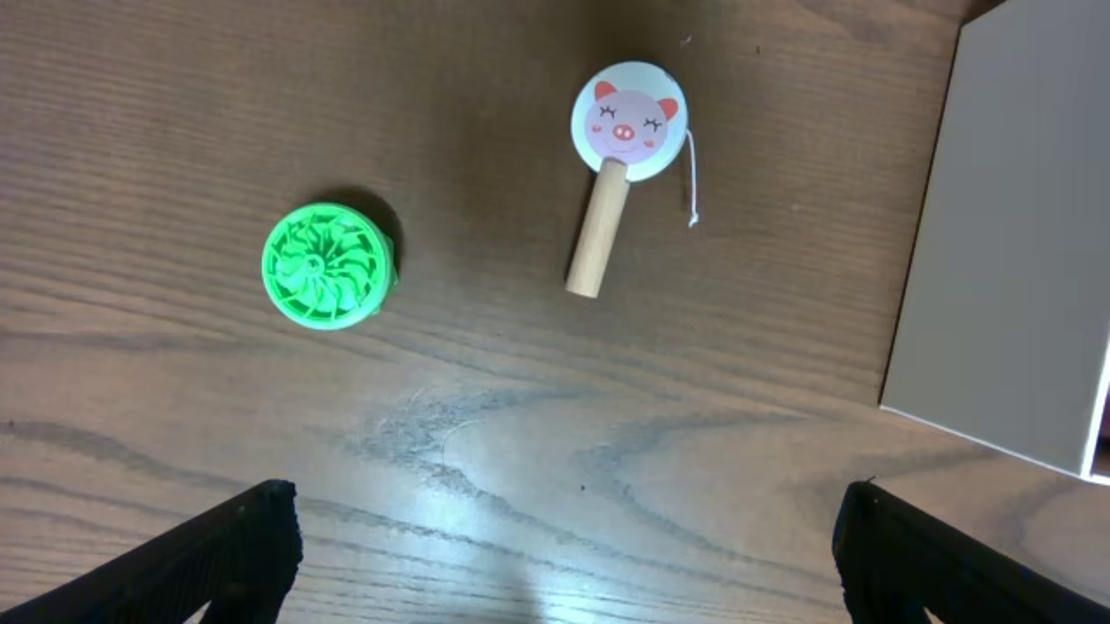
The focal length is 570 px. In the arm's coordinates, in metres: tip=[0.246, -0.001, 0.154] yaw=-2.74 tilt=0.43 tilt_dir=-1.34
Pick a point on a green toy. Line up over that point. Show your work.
Green toy: pixel (330, 271)
Where the gripper would land: (529, 375)
Error right in the image ≈ -0.082 m
Error up in the image ≈ 0.046 m
Image right, in the arm's axes = (cos(yaw), sin(yaw)) = (cos(-2.74), sin(-2.74)) = (-0.920, -0.391)
Image up, in the arm's axes = (-sin(yaw), cos(yaw)) = (0.391, -0.920)
Move = error right × image right + error up × image up = -0.082 × (-0.920, -0.391) + 0.046 × (0.391, -0.920) = (0.093, -0.010) m
Target = tip + move = (0.246, -0.001) + (0.093, -0.010) = (0.339, -0.011) m
Distance to move = √(0.093² + (-0.010)²) = 0.094 m
Lined up to begin with (within 0.02 m)? 0.094 ≥ 0.02, so no
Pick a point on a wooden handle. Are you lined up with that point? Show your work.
Wooden handle: pixel (611, 184)
Where the gripper would land: (529, 375)
Error right in the image ≈ 0.033 m
Error up in the image ≈ 0.085 m
Image right, in the arm's axes = (cos(yaw), sin(yaw)) = (cos(-2.74), sin(-2.74)) = (-0.920, -0.391)
Image up, in the arm's axes = (-sin(yaw), cos(yaw)) = (0.391, -0.920)
Move = error right × image right + error up × image up = 0.033 × (-0.920, -0.391) + 0.085 × (0.391, -0.920) = (0.003, -0.091) m
Target = tip + move = (0.246, -0.001) + (0.003, -0.091) = (0.249, -0.092) m
Distance to move = √(0.003² + (-0.091)²) = 0.091 m
Lined up (within 0.02 m)? 0.091 ≥ 0.02, so no
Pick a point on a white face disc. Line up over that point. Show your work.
White face disc: pixel (630, 115)
Where the gripper would land: (529, 375)
Error right in the image ≈ 0.041 m
Error up in the image ≈ 0.114 m
Image right, in the arm's axes = (cos(yaw), sin(yaw)) = (cos(-2.74), sin(-2.74)) = (-0.920, -0.391)
Image up, in the arm's axes = (-sin(yaw), cos(yaw)) = (0.391, -0.920)
Move = error right × image right + error up × image up = 0.041 × (-0.920, -0.391) + 0.114 × (0.391, -0.920) = (0.007, -0.121) m
Target = tip + move = (0.246, -0.001) + (0.007, -0.121) = (0.253, -0.122) m
Distance to move = √(0.007² + (-0.121)²) = 0.121 m
Lined up to begin with (within 0.02 m)? 0.121 ≥ 0.02, so no
